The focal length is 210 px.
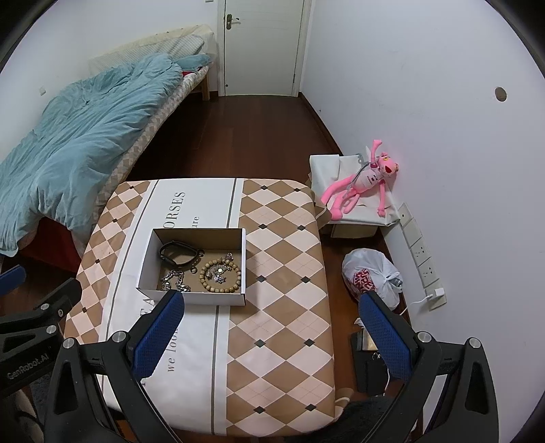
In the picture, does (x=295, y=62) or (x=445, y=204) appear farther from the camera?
(x=295, y=62)

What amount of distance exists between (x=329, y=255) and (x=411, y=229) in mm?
392

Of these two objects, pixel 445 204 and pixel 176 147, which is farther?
pixel 176 147

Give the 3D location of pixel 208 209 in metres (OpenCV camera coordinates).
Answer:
(-0.146, -0.053, 0.476)

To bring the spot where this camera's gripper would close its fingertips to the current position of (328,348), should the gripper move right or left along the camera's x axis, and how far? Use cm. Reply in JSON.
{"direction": "right", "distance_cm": 10.0}

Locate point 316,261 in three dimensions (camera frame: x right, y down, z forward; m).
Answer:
(0.092, 0.060, 0.416)

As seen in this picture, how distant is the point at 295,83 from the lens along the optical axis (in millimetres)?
1992

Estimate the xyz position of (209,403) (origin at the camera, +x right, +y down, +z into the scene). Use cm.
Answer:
(-10.1, 28.0, 24.6)

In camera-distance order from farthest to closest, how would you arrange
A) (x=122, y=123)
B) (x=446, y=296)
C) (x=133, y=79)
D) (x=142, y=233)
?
(x=133, y=79) → (x=122, y=123) → (x=446, y=296) → (x=142, y=233)

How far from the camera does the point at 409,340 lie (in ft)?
0.204

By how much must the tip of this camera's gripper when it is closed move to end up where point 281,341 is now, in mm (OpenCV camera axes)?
(16, 149, 193)

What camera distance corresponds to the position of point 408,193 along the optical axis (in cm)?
71.5

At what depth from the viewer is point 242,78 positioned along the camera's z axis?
189.5cm

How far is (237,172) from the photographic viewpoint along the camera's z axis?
1.248m

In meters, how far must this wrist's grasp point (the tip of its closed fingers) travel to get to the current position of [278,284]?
0.262

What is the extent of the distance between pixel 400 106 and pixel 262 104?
5.407ft

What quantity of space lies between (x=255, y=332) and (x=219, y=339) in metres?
0.063

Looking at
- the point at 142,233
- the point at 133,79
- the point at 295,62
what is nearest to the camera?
the point at 142,233

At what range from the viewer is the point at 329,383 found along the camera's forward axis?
279 millimetres

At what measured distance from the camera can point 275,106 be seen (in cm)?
191.4

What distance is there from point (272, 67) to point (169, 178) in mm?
1728

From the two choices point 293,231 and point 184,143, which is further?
point 184,143

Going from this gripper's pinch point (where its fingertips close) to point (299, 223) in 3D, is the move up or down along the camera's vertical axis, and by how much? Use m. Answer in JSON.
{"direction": "up", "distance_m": 0.056}

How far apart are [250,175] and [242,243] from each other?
0.966 meters

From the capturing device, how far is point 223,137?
1481mm

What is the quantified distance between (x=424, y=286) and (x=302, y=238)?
0.577 metres

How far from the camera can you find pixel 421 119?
56.0 cm
